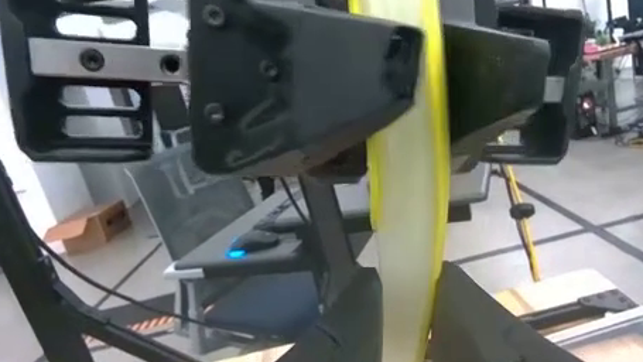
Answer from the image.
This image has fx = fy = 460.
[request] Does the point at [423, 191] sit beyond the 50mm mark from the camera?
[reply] yes
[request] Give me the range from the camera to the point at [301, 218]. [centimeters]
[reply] 107.1cm from the camera.
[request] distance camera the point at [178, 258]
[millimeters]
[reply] Roughly 1585mm.
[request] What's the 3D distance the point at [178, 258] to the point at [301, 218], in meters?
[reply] approx 0.699m
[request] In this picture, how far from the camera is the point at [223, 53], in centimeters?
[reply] Around 12.3cm.
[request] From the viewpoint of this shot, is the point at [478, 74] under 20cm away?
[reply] yes
